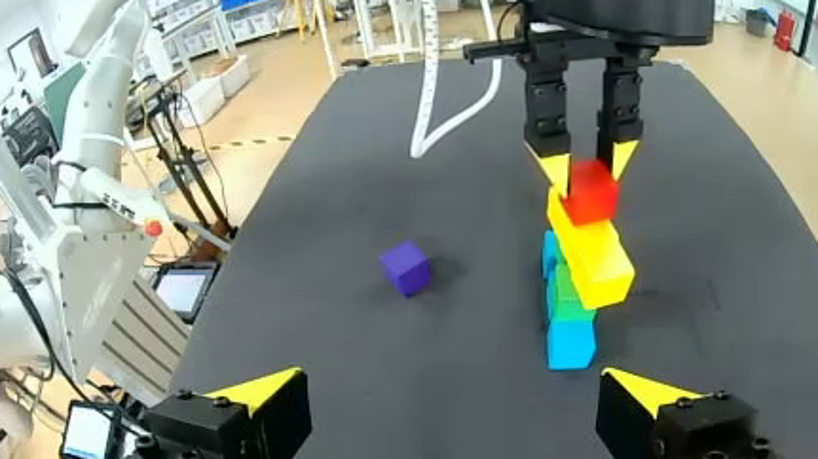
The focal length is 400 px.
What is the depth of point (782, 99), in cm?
210.3
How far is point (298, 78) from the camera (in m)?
2.672
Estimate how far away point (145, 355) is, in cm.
48.6
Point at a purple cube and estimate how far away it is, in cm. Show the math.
Location: (403, 270)
Edges: (389, 250), (425, 286)
Size in the image = √((425 - 389)² + (286 - 250)²) = 51 px
True size ≈ 4.4 cm
Distance = focal length · true size / size in the image = 400 · 4.4 / 51 = 34.5 cm
